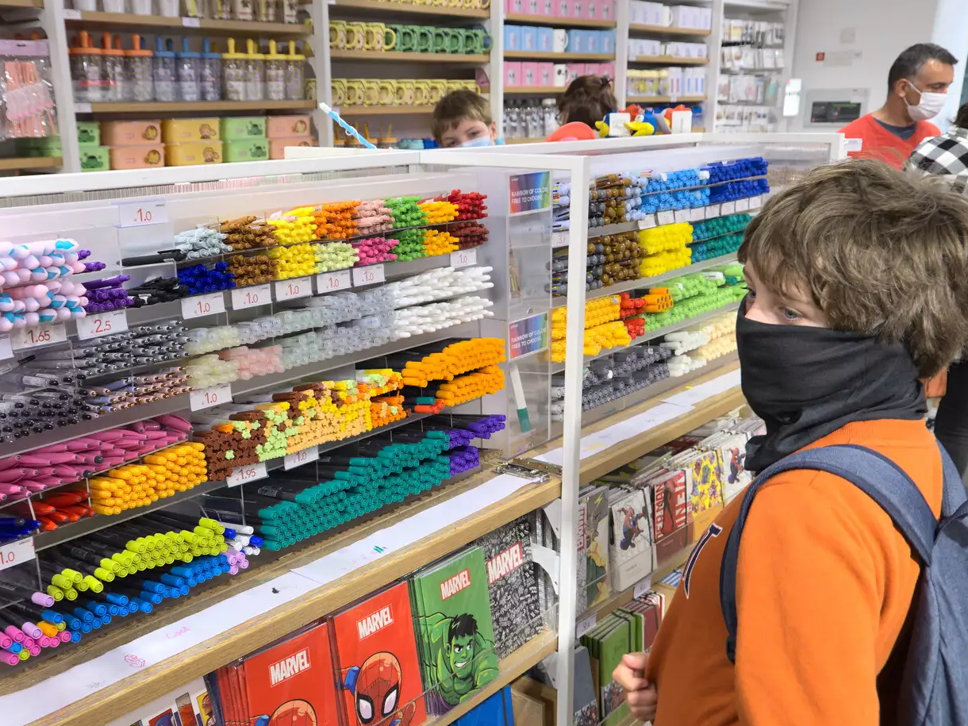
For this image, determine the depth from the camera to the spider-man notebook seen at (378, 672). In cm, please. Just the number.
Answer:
160
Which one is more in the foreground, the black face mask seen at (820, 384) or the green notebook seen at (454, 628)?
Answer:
black face mask
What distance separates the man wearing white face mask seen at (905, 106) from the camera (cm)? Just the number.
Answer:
309
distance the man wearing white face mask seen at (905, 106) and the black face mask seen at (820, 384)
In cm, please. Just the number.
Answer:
219
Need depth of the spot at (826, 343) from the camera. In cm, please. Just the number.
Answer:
119
